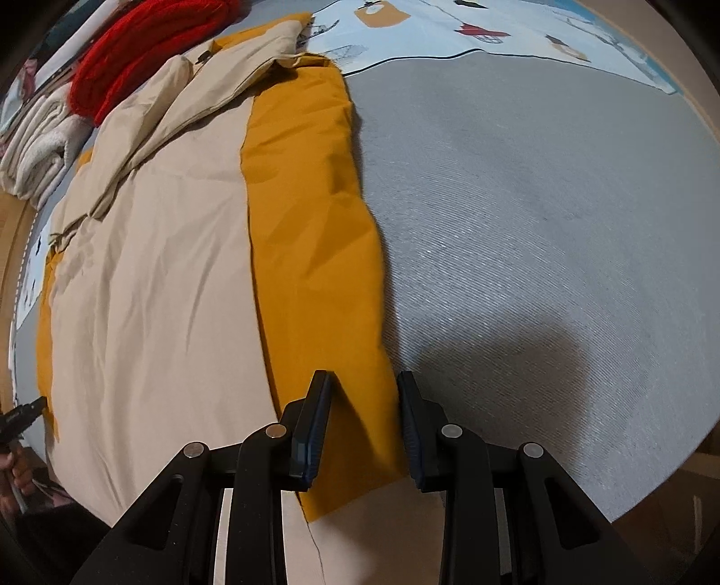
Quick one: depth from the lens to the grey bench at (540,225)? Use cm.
13.5 cm or so.

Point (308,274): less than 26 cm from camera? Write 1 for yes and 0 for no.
1

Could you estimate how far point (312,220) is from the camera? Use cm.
Looks like 13.9 cm.

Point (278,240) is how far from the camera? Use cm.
14.3 cm from the camera.

